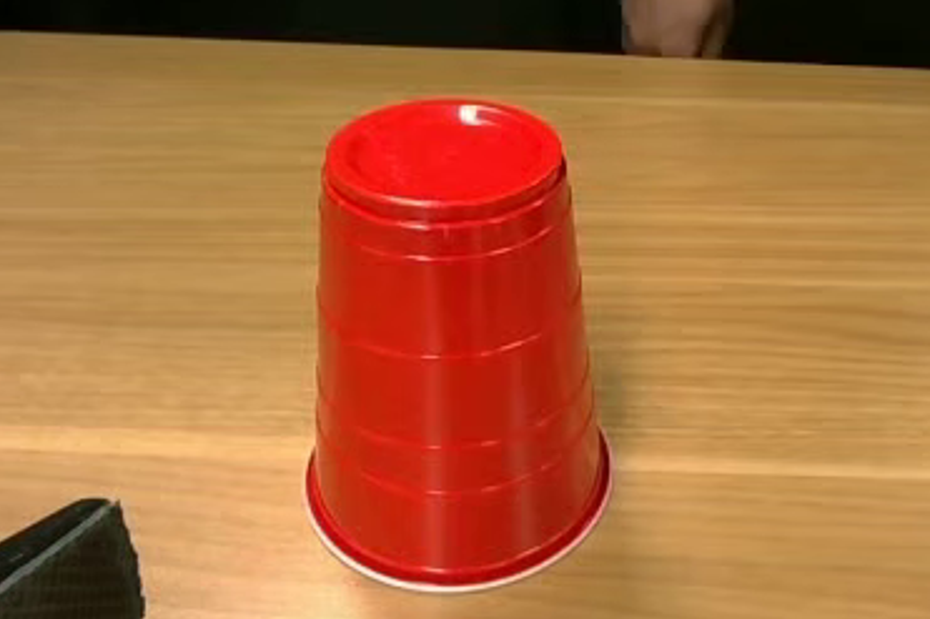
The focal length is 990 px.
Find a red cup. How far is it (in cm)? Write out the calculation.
Location: (462, 457)
Opposite edges: (457, 101), (457, 590)
Apparent size = 590 - 101 = 489 px
True size ~ 13.4 cm
Depth = focal length * true size / apparent size = 990 * 13.4 / 489 = 27.1 cm
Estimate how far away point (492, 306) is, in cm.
23.7
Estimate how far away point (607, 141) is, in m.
0.510
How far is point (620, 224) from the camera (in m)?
0.438
